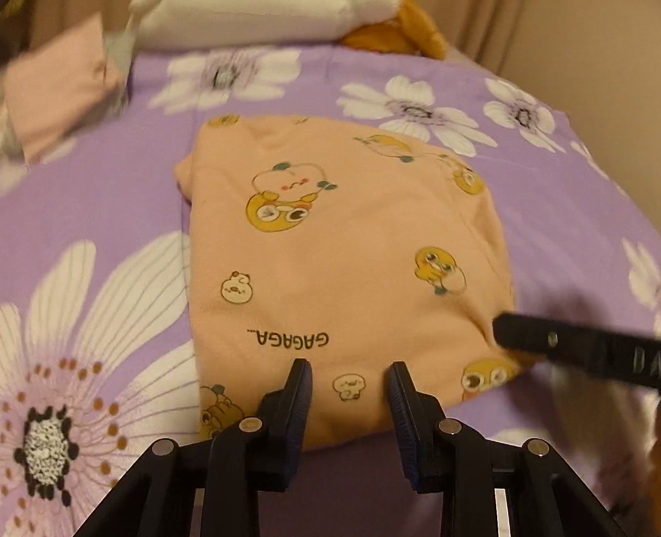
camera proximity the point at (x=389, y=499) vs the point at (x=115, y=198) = The point at (x=389, y=499)
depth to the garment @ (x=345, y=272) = 13.2 centimetres
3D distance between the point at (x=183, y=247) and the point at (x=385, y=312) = 11.4 centimetres
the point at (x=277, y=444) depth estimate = 7.0 centimetres
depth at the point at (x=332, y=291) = 12.8 centimetres
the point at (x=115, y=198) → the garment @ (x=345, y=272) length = 20.9 centimetres
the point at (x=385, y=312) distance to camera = 12.6 centimetres
